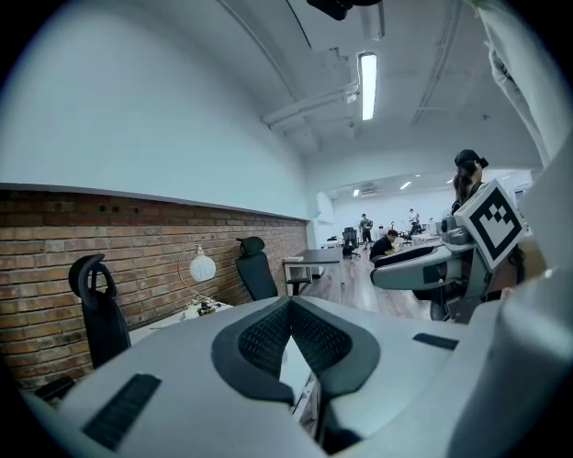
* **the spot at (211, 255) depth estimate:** 0.98 m
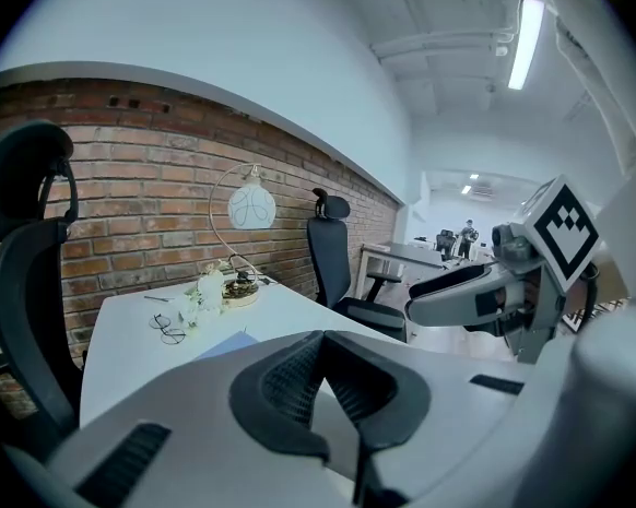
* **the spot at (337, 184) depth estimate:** 1.14 m
